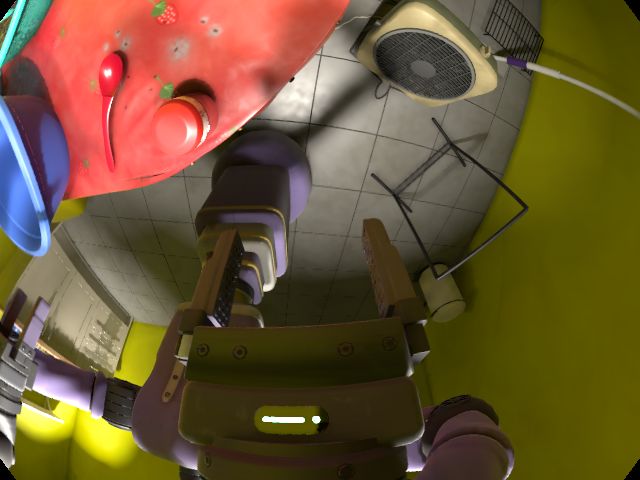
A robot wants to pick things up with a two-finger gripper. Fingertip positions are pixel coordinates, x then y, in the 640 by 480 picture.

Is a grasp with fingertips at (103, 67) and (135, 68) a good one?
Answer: No

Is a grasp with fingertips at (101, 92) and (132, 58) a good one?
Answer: Yes

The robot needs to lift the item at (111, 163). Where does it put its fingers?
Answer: [[97, 107], [125, 115]]

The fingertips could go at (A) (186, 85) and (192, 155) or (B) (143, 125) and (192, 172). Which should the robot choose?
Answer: A

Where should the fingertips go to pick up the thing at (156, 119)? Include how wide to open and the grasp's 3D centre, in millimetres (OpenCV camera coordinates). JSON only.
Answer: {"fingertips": [[170, 90], [203, 153]], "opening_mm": 83, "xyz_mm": [-142, -126, 199]}

